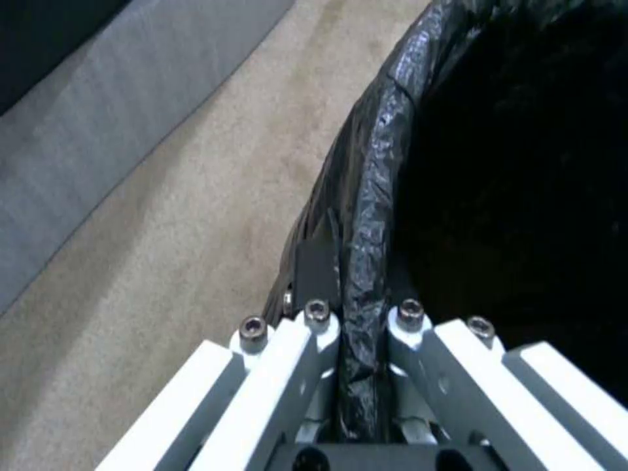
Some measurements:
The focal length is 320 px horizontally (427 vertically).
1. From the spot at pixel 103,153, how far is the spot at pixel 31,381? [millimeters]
246 mm.
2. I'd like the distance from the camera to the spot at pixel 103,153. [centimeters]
47.5 cm.
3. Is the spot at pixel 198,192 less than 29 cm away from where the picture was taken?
No.
